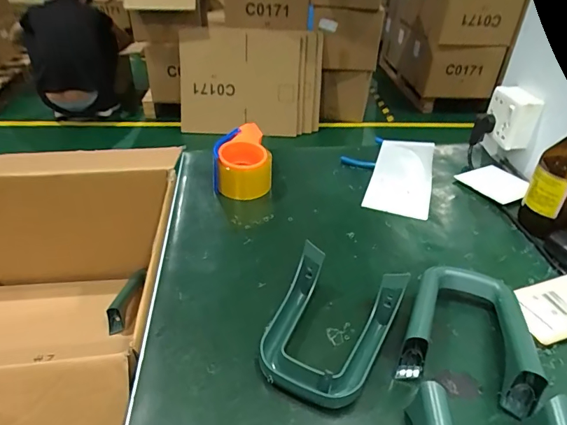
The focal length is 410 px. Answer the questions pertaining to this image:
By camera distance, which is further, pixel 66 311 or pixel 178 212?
pixel 66 311

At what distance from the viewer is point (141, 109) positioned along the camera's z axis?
2.588m

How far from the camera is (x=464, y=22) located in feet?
7.818

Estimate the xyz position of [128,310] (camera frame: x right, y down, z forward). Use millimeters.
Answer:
(-301, 191, 791)

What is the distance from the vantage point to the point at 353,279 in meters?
0.529

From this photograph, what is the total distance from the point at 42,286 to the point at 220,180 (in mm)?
479

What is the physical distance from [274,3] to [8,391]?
2.320m

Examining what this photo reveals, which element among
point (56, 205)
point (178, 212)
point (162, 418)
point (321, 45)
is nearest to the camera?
point (162, 418)

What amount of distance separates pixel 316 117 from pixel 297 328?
2293 mm

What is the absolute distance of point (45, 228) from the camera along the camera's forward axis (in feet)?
2.618

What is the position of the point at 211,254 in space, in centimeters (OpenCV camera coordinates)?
(-10.1, 5.8, 56.9)

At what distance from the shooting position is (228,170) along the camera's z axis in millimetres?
663

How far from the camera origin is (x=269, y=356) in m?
0.427

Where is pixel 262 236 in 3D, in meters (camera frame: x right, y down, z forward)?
(-0.031, 0.036, 0.604)

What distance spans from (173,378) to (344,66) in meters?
2.299

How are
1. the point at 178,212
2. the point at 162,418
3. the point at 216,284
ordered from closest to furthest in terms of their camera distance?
the point at 162,418
the point at 216,284
the point at 178,212

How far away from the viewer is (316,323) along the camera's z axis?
47.1 centimetres

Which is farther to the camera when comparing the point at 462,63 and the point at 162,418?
the point at 462,63

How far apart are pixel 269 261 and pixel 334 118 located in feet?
7.410

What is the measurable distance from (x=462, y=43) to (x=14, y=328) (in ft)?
8.581

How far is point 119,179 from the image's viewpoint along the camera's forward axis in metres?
0.744

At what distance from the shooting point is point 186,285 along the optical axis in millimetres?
509

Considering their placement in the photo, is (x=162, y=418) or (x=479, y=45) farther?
(x=479, y=45)
